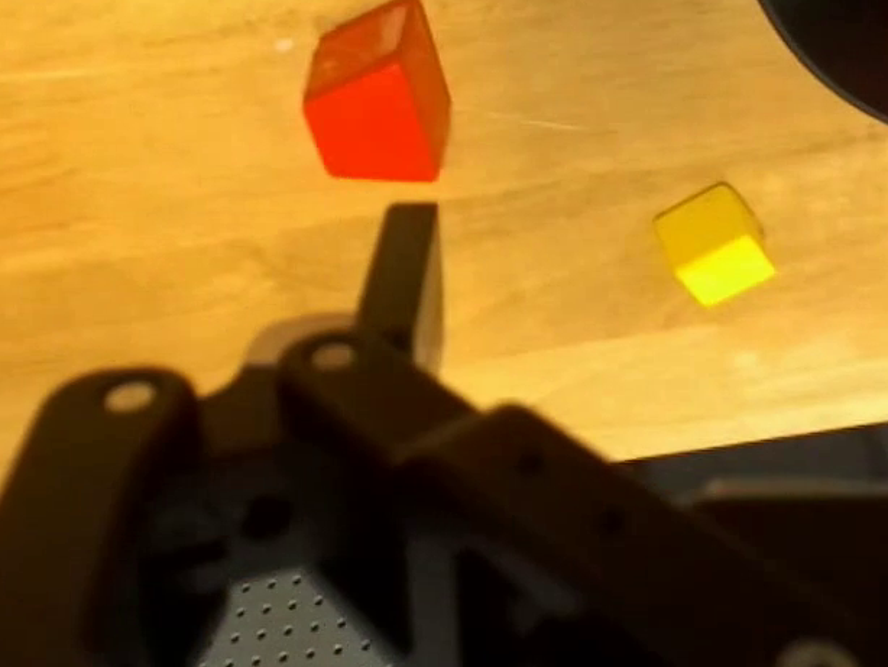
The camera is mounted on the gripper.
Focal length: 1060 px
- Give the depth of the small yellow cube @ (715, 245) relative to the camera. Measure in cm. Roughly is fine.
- Maybe 33 cm.
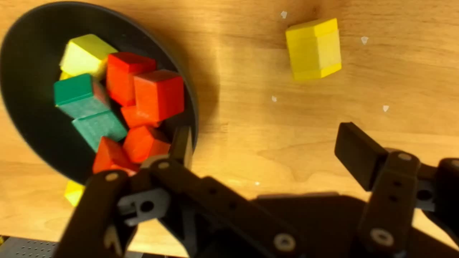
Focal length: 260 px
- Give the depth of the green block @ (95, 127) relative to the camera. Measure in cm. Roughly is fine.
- Maybe 25 cm.
